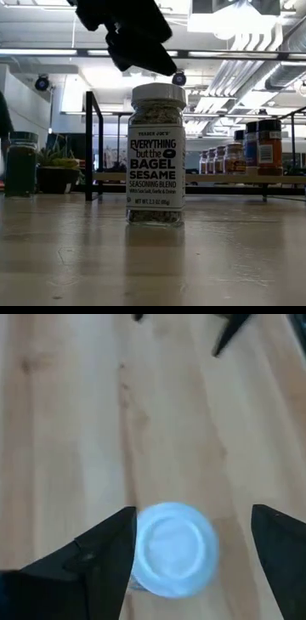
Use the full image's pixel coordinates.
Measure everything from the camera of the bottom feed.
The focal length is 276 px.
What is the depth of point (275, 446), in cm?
28.6
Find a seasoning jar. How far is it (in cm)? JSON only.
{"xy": [169, 548], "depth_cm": 13.0}
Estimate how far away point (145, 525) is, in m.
0.13
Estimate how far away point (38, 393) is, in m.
0.27
